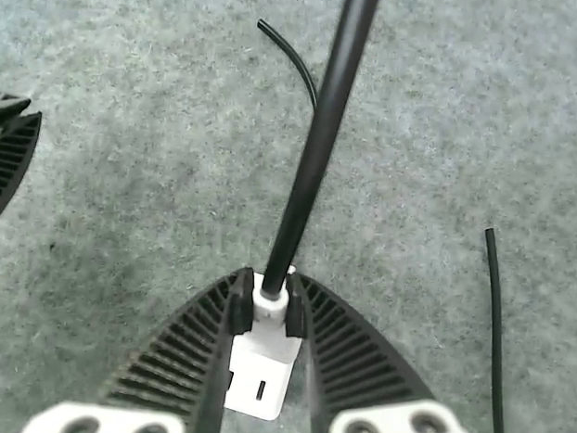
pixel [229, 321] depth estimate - 4.3 inches
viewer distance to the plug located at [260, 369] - 6.5 inches
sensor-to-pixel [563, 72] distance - 8.9 inches
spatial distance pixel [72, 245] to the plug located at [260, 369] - 4.2 inches
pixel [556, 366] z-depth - 6.9 inches
